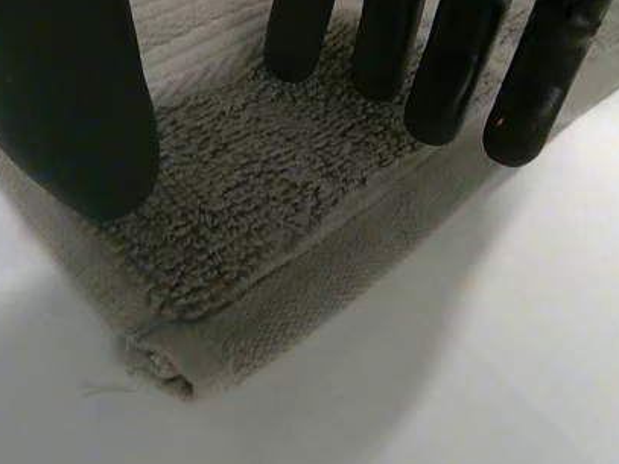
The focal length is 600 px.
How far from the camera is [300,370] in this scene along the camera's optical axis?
12.0cm

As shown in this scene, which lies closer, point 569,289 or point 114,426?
point 114,426

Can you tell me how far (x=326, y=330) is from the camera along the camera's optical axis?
127 millimetres

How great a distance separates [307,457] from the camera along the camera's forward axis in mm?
110

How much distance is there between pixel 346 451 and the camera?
0.114 m

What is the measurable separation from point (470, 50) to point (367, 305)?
0.063 metres

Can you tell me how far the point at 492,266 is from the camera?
15.7 cm

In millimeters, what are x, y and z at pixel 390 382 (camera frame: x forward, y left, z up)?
(126, -17, -31)

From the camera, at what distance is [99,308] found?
113mm

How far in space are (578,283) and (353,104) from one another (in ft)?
0.262

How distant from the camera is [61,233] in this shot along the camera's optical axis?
0.388ft

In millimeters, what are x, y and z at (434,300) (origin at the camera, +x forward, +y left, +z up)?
(143, -29, -16)

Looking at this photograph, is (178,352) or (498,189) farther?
(498,189)

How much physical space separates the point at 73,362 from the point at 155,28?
0.096 metres

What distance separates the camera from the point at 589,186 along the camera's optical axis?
198 millimetres

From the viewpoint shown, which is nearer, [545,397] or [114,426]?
[114,426]

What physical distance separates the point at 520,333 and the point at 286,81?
89 mm

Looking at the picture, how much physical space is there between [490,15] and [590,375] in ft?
0.292

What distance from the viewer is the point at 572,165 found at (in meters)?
0.203

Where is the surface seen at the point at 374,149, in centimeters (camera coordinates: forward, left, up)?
(16.2, -1.8, 2.2)
